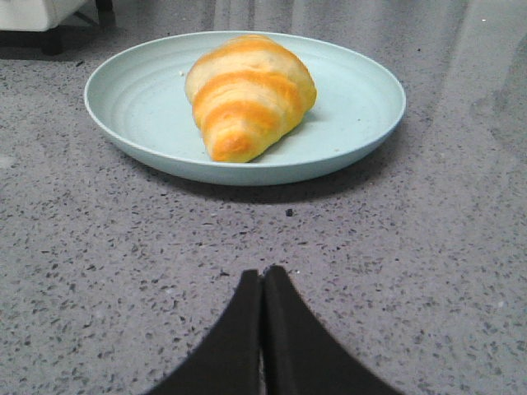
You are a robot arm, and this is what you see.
Tell me how far the end effector's fingertips are from the pale green plate at x=354, y=107.
Answer:
About 20.1 centimeters.
Tell me how far the end effector's fingertips are from the bread at x=248, y=95.
Answer:
About 13.9 centimeters.
